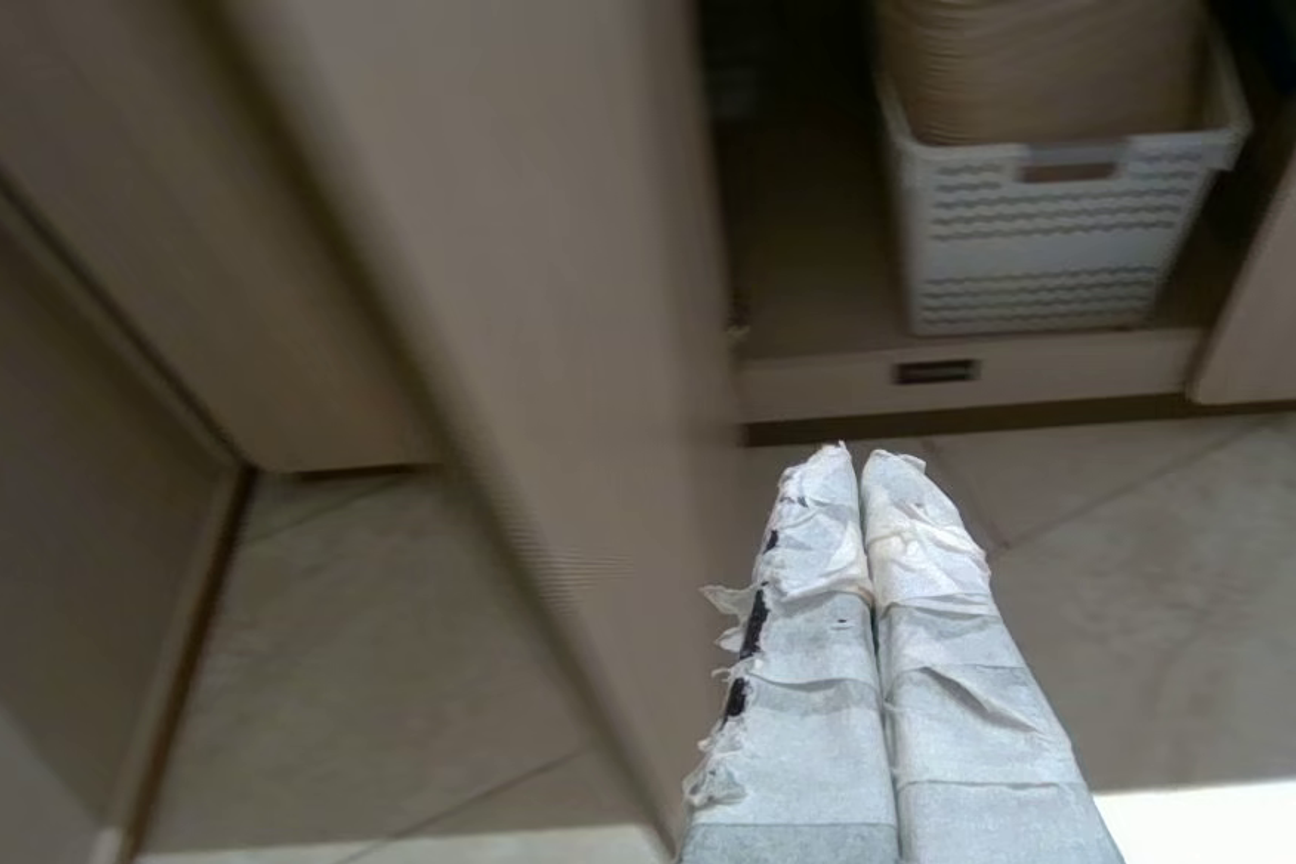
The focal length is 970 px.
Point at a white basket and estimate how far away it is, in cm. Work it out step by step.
Pixel: (1034, 253)
Edge pixels: (896, 216), (1213, 173)
Size in the image = sqrt((1213 - 896)^2 + (216 - 173)^2) = 320 px
True size: about 24.3 cm
Depth = focal length * true size / size in the image = 970 * 24.3 / 320 = 73.7 cm
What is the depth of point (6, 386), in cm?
64.9
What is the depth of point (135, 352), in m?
0.773
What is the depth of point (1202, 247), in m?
0.868
